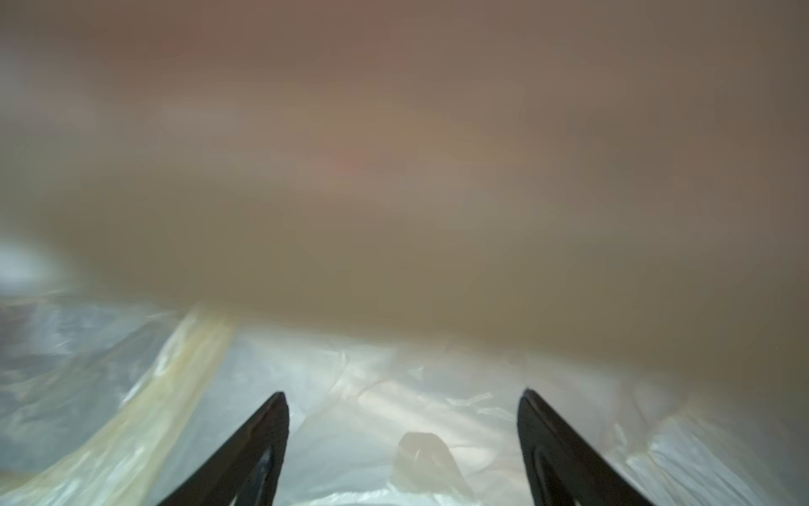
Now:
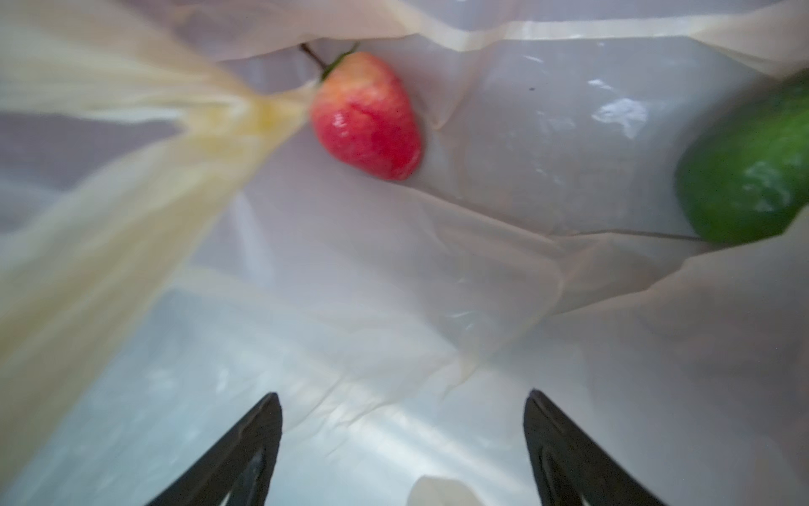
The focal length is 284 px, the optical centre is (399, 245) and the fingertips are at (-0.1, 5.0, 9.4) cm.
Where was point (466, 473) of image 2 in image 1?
[441, 423]
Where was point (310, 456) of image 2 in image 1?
[331, 422]
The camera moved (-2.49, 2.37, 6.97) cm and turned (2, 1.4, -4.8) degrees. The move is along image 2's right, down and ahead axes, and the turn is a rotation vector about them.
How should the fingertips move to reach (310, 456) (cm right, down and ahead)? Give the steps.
In image 1: (331, 422)
Lens distortion: small, but non-square pixels can throw off triangulation
Depth by eye ≈ 23.0 cm
Right of the camera ≈ -7.3 cm
Down from the camera ≈ 16.0 cm
Offset = (right, down, depth) - fingertips = (-7.3, 16.0, 23.0) - (-0.1, 5.0, 9.4) = (-7.2, 11.0, 13.6) cm
If I closed now, would that point be between the fingertips? no
